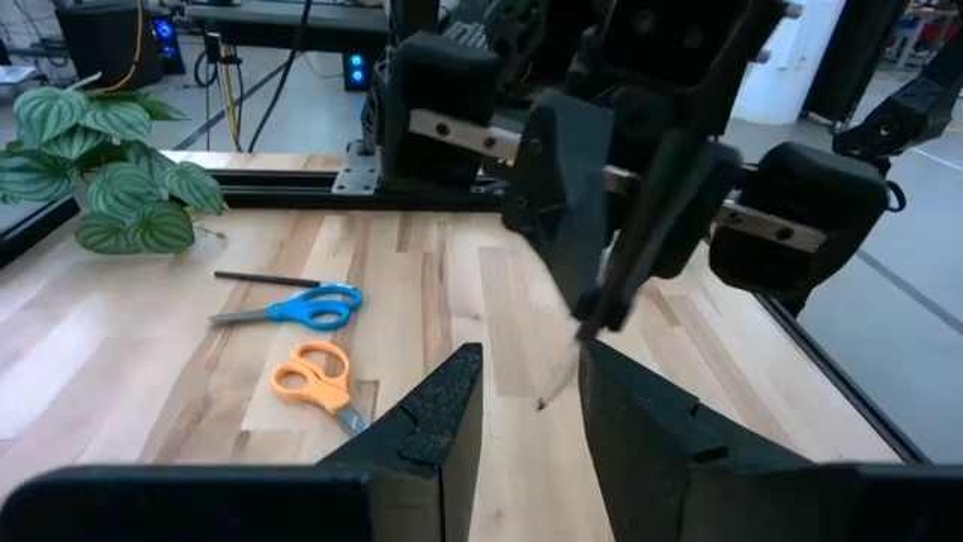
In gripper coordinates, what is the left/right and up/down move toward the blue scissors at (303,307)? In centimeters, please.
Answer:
16.8 centimeters to the left, 11.3 centimeters down
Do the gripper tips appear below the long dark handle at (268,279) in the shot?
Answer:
yes
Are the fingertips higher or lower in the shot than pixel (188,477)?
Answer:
higher
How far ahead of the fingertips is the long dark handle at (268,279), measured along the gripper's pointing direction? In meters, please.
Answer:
0.329 meters
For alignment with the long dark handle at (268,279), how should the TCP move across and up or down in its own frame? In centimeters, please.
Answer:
21.5 centimeters to the left, 10.3 centimeters down
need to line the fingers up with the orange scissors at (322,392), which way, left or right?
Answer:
left
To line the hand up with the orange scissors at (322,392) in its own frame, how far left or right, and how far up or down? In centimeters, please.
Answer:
12.6 centimeters to the left, 13.8 centimeters down
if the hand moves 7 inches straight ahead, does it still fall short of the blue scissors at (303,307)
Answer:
yes
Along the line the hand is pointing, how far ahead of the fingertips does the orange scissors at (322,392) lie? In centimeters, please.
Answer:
19.6 centimeters
